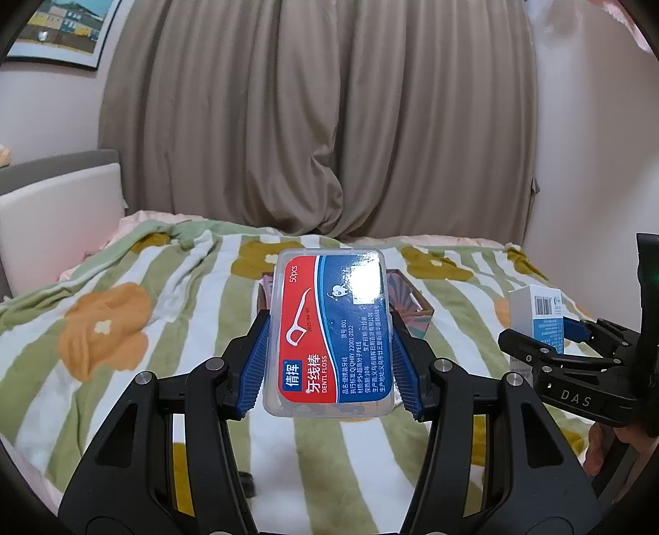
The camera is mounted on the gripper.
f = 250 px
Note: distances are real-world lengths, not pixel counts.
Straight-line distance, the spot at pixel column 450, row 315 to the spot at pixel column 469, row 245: 630 mm.
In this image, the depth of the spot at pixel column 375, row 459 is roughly 274 mm.
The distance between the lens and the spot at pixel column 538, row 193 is 1041 mm.
